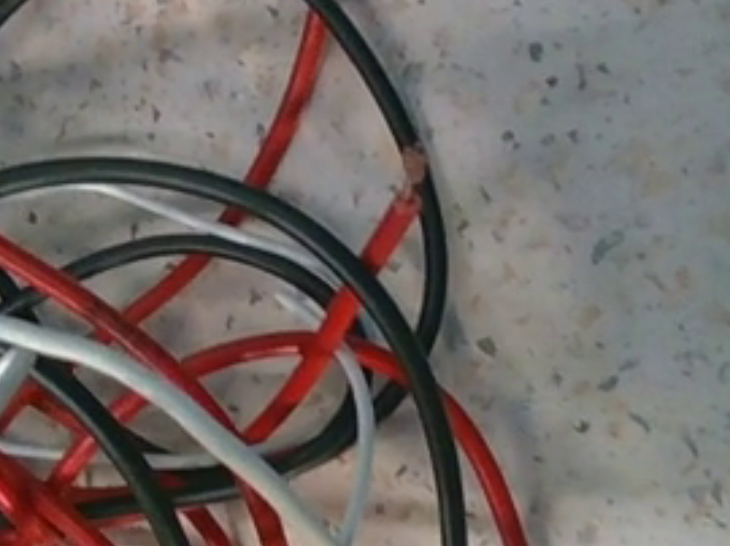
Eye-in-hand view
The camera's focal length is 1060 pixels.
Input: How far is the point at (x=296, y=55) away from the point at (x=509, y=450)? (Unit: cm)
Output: 6.5
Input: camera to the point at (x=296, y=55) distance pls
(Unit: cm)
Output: 15.7
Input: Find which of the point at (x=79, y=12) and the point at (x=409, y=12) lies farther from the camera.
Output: point at (x=79, y=12)
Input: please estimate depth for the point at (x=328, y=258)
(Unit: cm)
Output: 14.3
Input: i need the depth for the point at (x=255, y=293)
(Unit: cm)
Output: 16.3
